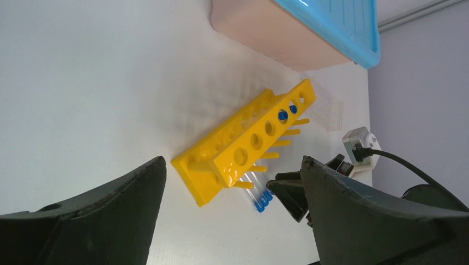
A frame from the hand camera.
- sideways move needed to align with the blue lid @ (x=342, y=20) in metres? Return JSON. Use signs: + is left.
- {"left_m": -0.162}
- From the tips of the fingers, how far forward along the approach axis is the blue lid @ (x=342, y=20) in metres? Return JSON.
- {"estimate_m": 0.271}
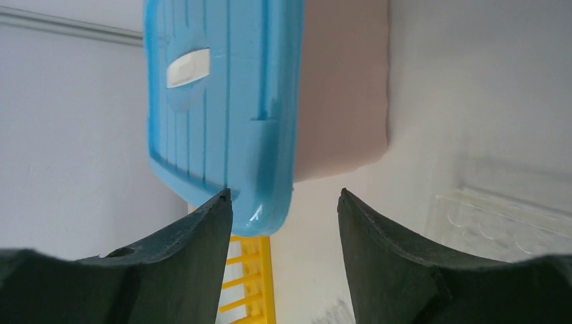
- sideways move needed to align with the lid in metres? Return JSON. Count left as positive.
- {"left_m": 0.040}
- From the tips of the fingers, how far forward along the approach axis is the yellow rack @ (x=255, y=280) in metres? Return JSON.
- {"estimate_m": 0.062}
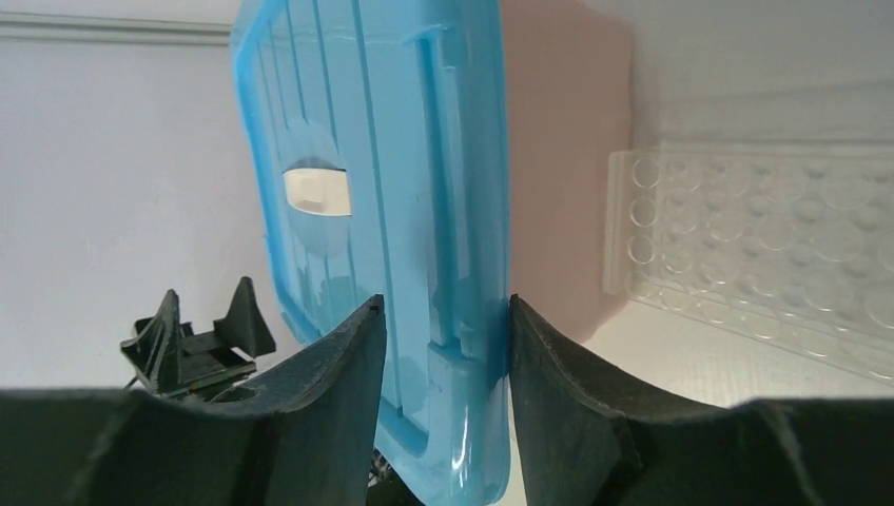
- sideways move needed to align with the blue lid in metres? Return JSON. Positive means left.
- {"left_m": 0.026}
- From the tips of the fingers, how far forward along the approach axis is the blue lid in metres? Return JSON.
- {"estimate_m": 0.065}
